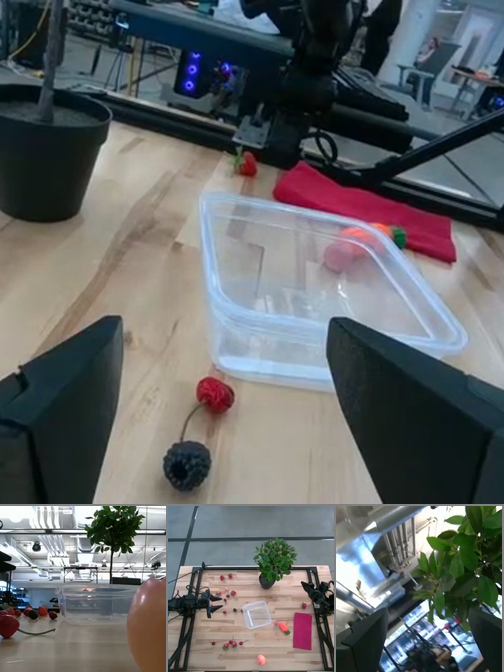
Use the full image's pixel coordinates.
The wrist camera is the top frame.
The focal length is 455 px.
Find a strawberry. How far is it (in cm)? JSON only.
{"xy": [214, 395], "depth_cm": 27.3}
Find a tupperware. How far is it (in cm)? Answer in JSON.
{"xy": [322, 303], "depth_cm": 40.1}
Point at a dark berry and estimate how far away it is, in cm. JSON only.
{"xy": [185, 464], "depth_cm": 22.8}
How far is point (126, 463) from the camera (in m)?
0.24
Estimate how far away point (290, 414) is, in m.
0.29
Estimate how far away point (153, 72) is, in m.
2.85
